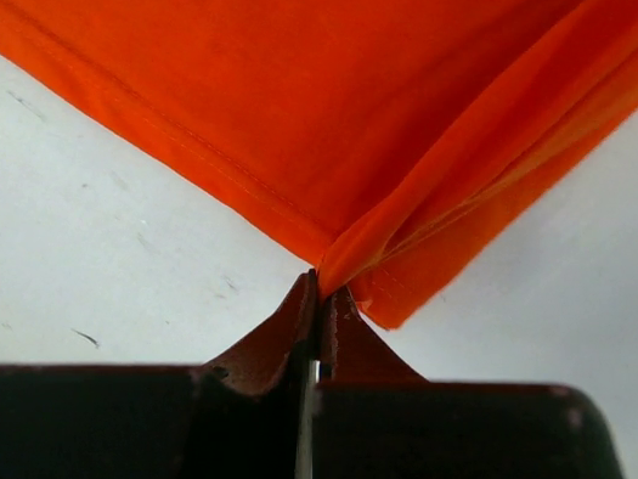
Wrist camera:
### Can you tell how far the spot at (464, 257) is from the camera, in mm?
173

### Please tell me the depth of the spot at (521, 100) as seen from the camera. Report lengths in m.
0.143

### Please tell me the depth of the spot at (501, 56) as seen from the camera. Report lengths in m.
0.147

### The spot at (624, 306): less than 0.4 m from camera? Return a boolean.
true

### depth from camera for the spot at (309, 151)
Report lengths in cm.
16.9

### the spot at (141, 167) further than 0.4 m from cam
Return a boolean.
false

